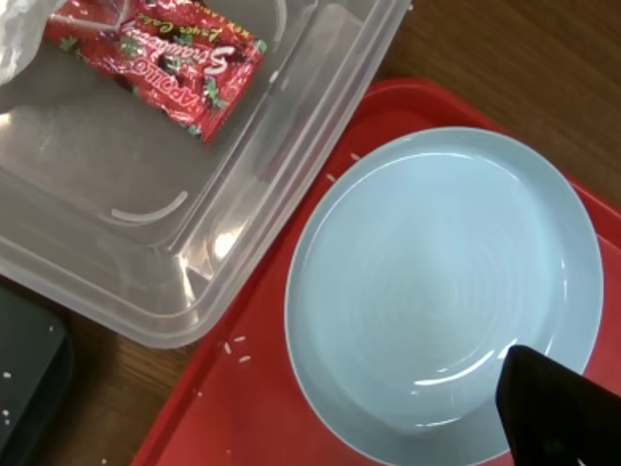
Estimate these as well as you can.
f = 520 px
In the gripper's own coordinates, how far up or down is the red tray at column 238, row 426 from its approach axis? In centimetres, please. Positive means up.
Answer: -16.4
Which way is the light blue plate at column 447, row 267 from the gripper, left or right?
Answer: right
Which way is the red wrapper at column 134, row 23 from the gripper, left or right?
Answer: left
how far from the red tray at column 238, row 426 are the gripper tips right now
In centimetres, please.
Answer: 20.4
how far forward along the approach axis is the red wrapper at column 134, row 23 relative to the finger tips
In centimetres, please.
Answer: 17.2
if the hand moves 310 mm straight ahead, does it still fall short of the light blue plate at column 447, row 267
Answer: no
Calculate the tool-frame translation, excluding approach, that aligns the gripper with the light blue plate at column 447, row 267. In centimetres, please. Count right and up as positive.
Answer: 11.1, -9.6
